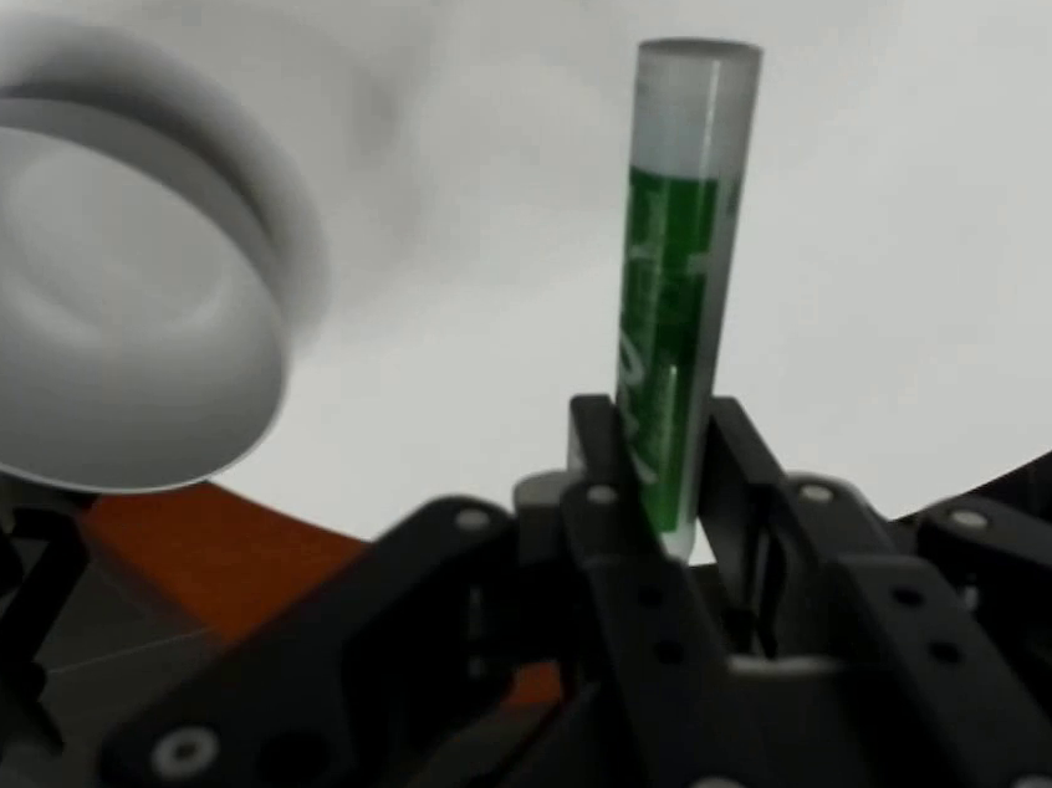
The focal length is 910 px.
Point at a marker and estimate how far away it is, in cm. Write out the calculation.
Location: (684, 229)
Endpoints: (622, 289), (725, 304)
Apparent span = sqrt((725 - 622)**2 + (304 - 289)**2) = 104 px
Real span ~ 1.5 cm
Distance = focal length * real span / apparent span = 910 * 1.5 / 104 = 13.1 cm
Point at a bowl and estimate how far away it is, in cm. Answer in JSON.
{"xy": [44, 306], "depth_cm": 40.7}
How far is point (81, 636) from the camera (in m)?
1.986
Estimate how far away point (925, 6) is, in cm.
31.1
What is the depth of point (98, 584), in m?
1.855
